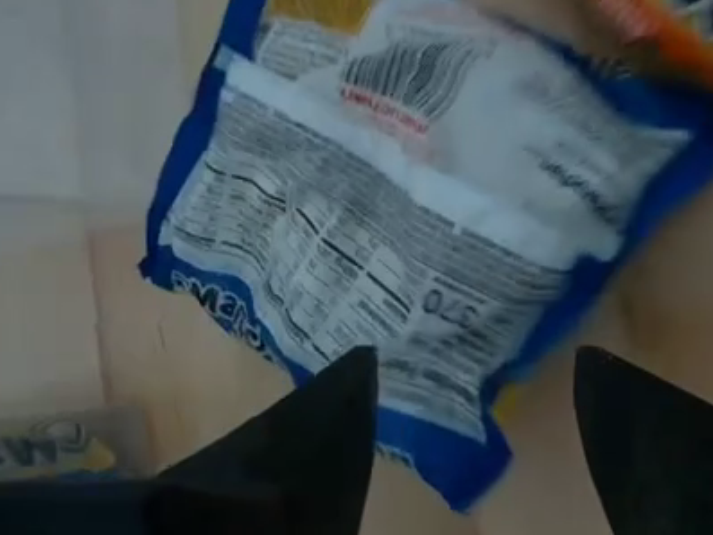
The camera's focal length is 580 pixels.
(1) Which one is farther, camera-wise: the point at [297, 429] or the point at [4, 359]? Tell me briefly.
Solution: The more distant is the point at [4, 359].
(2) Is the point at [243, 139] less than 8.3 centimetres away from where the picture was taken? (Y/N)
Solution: N
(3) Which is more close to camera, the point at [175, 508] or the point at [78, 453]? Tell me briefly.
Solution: Pretty sure it's the point at [175, 508].
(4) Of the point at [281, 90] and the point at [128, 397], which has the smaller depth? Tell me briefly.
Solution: The point at [281, 90] is closest.
